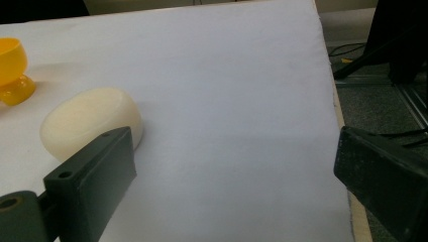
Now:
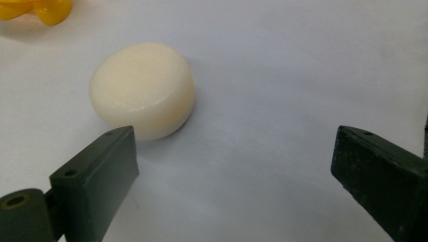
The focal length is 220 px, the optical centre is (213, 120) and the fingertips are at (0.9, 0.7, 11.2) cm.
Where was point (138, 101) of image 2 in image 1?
[83, 128]
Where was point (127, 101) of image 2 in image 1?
[73, 130]
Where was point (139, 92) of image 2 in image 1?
[85, 121]
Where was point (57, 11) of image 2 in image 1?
[20, 93]
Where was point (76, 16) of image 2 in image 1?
[38, 94]
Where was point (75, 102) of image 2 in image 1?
[29, 158]
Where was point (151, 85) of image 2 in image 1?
[96, 114]
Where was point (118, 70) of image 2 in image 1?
[68, 110]
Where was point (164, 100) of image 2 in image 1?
[107, 122]
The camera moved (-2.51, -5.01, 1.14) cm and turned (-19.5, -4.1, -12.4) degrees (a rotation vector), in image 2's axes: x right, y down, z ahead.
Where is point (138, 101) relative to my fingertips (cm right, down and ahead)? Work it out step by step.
Same point in image 1: (83, 128)
Lens distortion: small
Corrected for the turn = (83, 128) rotated by (19.5, 4.1, 12.4) degrees = (105, 25)
Disparity in y = 25 - 101 = -76 px
Pixels from centre = 25 - 120 = -95 px
Depth = (focal length * move down - pixels from centre * move ahead) / disparity = (220 * (-5.01) - (-95) * 1.14) / (-76) = (-1102.2 - (-108.3)) / (-76) = -993.9 / (-76) = 13.1 cm
Right of the camera = (x - centre x) * depth / focal length = (138 - 213) * 13.1 / 220 = -4.5 cm
Down from the camera = (y - centre y) * depth / focal length = (101 - 120) * 13.1 / 220 = -1.1 cm
From the fingertips = (right, down, depth) - fingertips = (-4.5, -1.1, 13.1) - (0.9, 0.7, 11.2) = (-5.4, -1.8, 1.9) cm
If I closed now, would that point be between the fingertips? no
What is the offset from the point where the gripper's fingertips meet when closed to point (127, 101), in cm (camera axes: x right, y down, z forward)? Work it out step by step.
Same point in image 1: (73, 130)
Lens distortion: small
Corrected for the turn = (73, 130) rotated by (19.5, 4.1, 12.4) degrees = (95, 25)
Disparity in y = 25 - 101 = -76 px
Pixels from centre = 25 - 120 = -95 px
Depth = (focal length * move down - pixels from centre * move ahead) / disparity = (220 * (-5.01) - (-95) * 1.14) / (-76) = (-1102.2 - (-108.3)) / (-76) = -993.9 / (-76) = 13.1 cm
Right of the camera = (x - centre x) * depth / focal length = (127 - 213) * 13.1 / 220 = -5.1 cm
Down from the camera = (y - centre y) * depth / focal length = (101 - 120) * 13.1 / 220 = -1.1 cm
From the fingertips = (right, down, depth) - fingertips = (-5.1, -1.1, 13.1) - (0.9, 0.7, 11.2) = (-6.0, -1.8, 1.9) cm
If I closed now, would that point be between the fingertips? no
